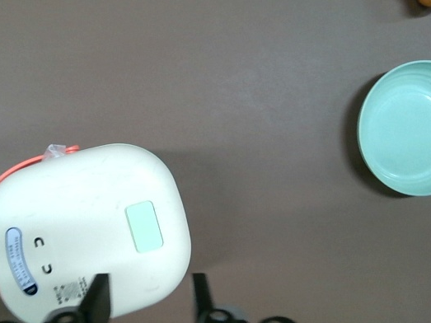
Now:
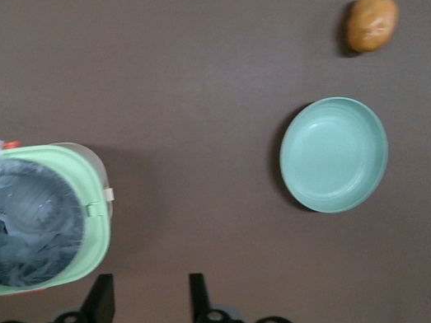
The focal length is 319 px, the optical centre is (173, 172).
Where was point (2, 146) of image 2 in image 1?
[64, 150]
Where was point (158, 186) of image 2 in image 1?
[223, 187]
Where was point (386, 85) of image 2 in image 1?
out of view
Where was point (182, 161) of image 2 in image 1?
[246, 156]
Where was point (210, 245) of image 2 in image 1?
[288, 248]
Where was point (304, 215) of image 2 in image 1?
[393, 202]
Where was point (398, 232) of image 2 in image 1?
out of view
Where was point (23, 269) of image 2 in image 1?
hidden
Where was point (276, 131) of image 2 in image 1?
[347, 110]
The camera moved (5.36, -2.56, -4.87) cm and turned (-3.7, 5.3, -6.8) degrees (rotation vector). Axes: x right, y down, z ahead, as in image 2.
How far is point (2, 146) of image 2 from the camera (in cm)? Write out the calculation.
In image 1: (64, 150)
Lens distortion: small
Without the rotation = (64, 150) rotated by (3.7, -5.3, 6.8) degrees = (34, 113)
Disparity in y = 113 - 146 = -33 px
Pixels from centre = 113 - 172 = -59 px
Depth = (focal length × move down - pixels from centre × move ahead) / disparity = (319 × (-2.56) - (-59) × (-4.87)) / (-33) = (-816.64 - 287.33) / (-33) = -1103.97 / (-33) = 33.5 cm
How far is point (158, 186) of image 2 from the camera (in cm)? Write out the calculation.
In image 1: (223, 187)
Lens distortion: small
Without the rotation = (223, 187) rotated by (3.7, -5.3, 6.8) degrees = (192, 170)
Disparity in x = 192 - 158 = 34 px
Pixels from centre = 192 - 173 = 19 px
Depth = (focal length × move right - pixels from centre × move ahead) / disparity = (319 × 5.36 - 19 × (-4.87)) / 34 = (1709.84 - (-92.53)) / 34 = 1802.37 / 34 = 53.0 cm
